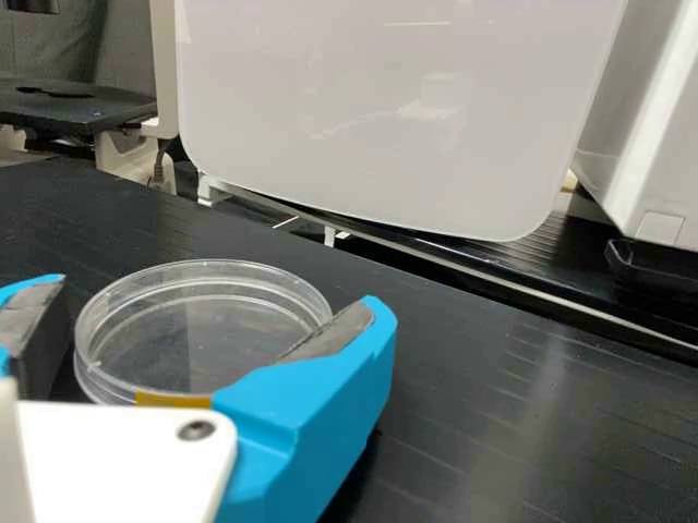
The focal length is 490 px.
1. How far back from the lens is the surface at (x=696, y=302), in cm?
~24 centimetres
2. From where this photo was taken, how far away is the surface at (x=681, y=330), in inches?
~9 inches
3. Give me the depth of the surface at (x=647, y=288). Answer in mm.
~250 millimetres
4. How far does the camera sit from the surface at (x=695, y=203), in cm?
~23 centimetres
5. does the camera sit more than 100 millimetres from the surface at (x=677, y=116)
yes
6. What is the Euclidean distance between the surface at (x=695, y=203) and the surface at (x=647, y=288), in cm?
~5 centimetres
